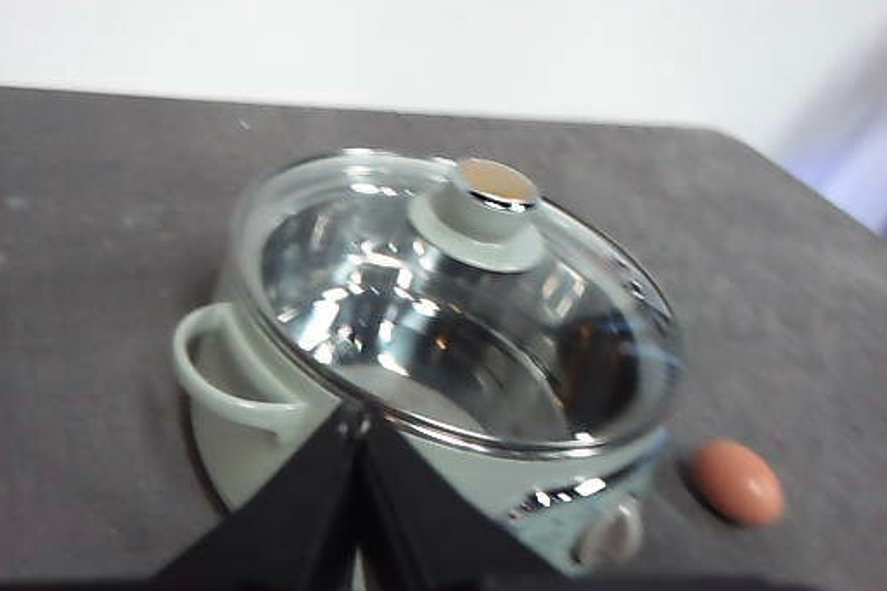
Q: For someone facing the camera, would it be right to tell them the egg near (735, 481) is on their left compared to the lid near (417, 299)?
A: yes
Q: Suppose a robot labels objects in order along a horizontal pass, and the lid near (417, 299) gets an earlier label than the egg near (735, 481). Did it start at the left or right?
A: left
